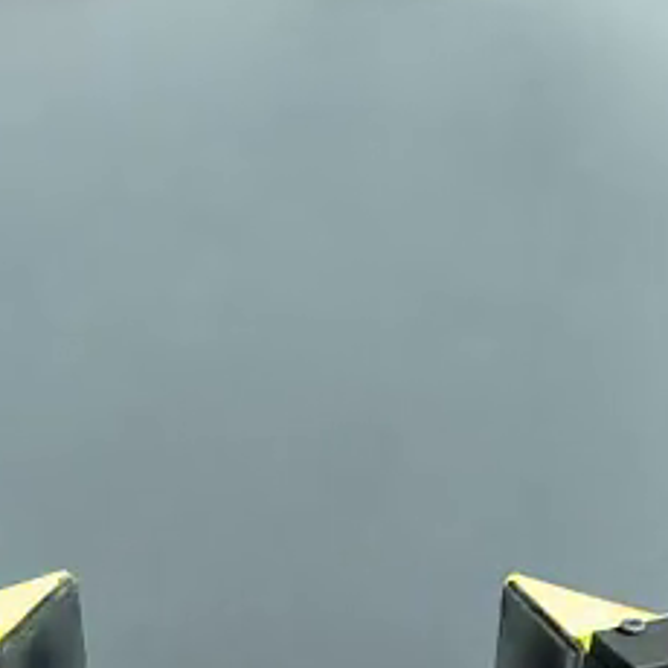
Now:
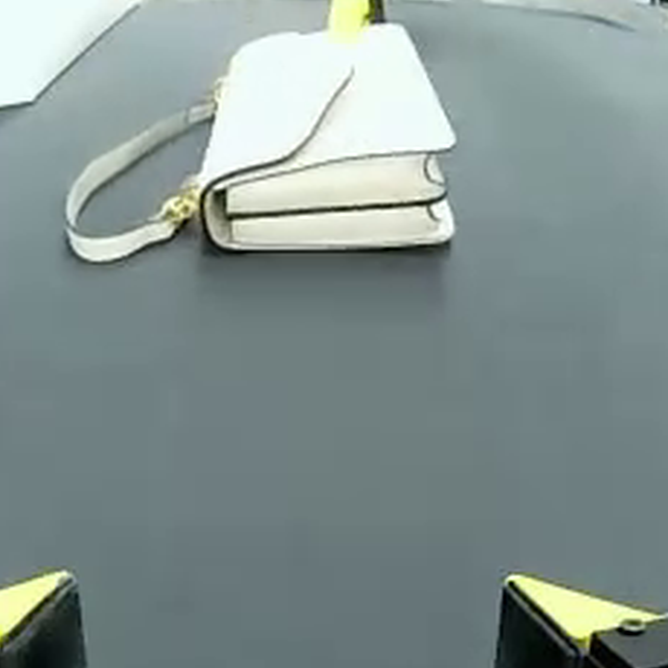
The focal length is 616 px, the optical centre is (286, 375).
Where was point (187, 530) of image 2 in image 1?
[213, 349]
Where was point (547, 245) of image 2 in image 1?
[582, 190]
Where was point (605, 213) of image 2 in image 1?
[652, 175]
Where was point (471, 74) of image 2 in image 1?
[586, 2]
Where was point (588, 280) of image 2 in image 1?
[605, 232]
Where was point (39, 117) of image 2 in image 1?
out of view
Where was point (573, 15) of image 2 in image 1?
out of view
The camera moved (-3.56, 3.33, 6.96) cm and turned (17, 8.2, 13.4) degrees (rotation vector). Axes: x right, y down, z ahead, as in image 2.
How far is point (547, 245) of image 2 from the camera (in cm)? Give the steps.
Match in image 1: (582, 190)
Lens distortion: too large to triangulate
Depth ≈ 33.8 cm
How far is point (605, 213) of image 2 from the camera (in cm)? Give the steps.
Match in image 1: (652, 175)
Lens distortion: too large to triangulate
Depth ≈ 36.2 cm
